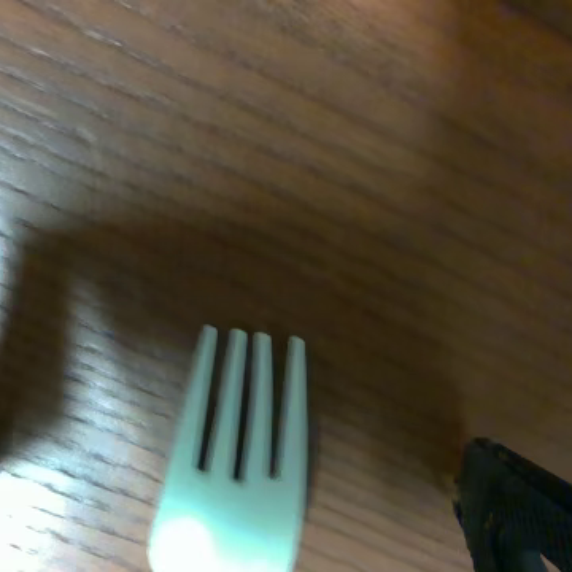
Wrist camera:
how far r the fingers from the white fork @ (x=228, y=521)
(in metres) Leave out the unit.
0.009
